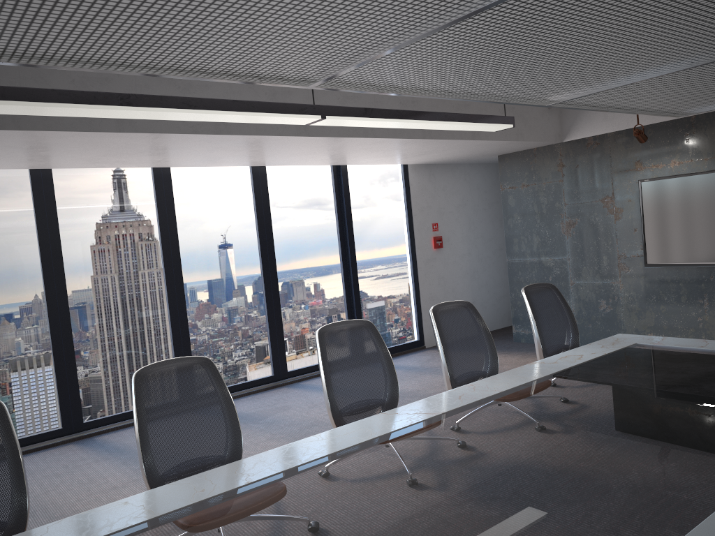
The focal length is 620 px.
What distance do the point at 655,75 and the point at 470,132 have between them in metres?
3.54

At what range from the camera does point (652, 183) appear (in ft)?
21.7

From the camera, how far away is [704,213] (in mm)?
6229

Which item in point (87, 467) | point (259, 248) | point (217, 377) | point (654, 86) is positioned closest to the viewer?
point (217, 377)

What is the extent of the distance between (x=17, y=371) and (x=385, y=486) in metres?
4.65

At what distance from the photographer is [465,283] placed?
915 cm

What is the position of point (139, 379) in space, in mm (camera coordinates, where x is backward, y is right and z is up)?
(-2805, -985, -505)

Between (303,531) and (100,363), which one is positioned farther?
(100,363)

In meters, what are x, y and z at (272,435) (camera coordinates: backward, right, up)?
(-5.39, -0.74, -1.46)

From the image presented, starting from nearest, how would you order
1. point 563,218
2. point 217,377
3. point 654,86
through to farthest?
point 217,377 → point 654,86 → point 563,218

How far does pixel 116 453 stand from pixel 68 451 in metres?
0.56

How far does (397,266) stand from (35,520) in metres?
5.33

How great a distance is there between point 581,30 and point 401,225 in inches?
246

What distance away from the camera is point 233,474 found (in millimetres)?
2519

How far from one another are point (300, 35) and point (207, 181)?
5053mm

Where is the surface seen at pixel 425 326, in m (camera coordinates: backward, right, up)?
(-8.64, 0.95, -0.82)

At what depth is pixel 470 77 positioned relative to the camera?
108 inches

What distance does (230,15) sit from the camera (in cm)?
173

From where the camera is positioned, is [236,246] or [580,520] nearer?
[580,520]

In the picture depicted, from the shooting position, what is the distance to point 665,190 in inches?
256

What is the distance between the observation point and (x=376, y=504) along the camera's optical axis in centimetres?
212

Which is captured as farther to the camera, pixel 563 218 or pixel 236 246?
pixel 563 218

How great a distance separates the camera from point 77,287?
5.95 m
